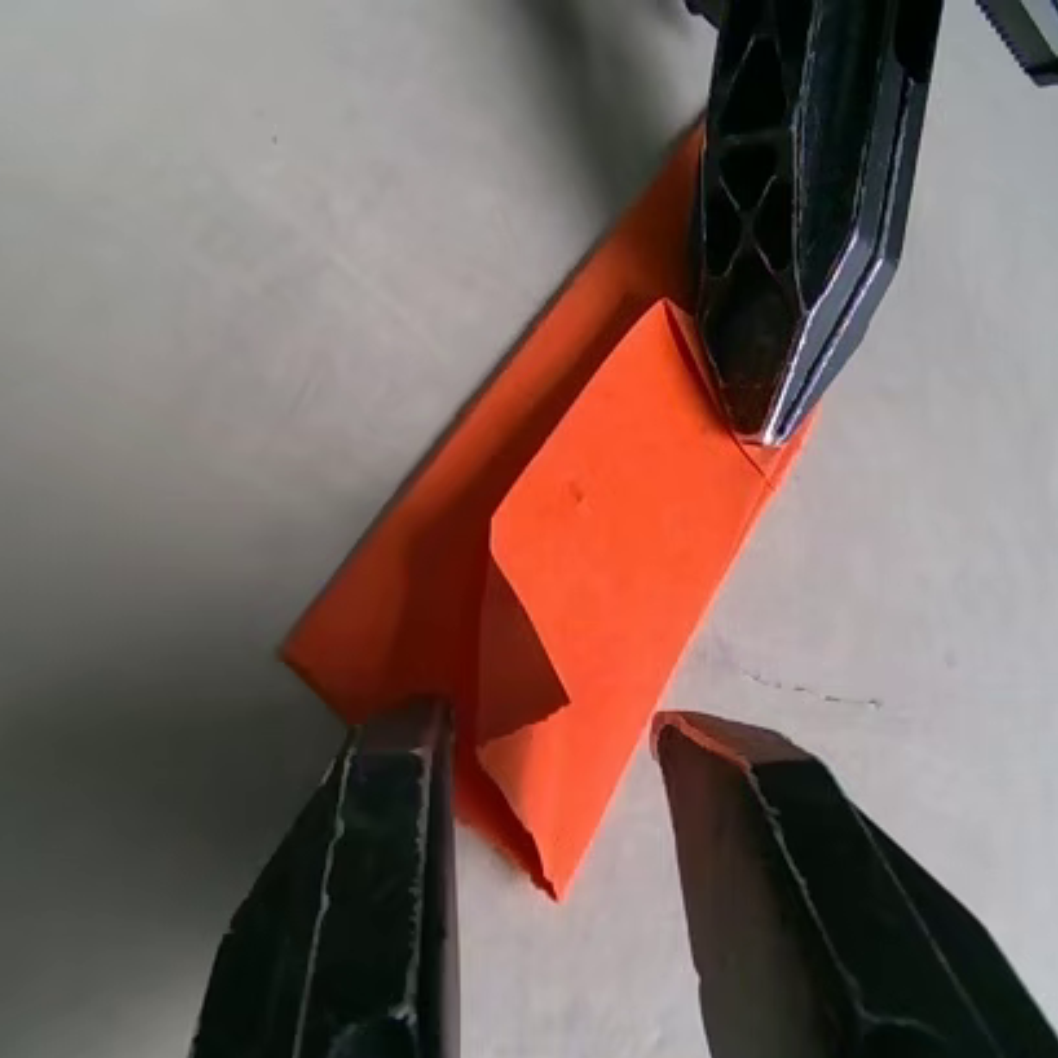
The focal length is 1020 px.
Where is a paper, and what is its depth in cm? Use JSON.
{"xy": [534, 583], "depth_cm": 12.4}
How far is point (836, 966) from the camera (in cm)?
6.4
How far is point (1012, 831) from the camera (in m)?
0.177
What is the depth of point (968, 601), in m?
0.187
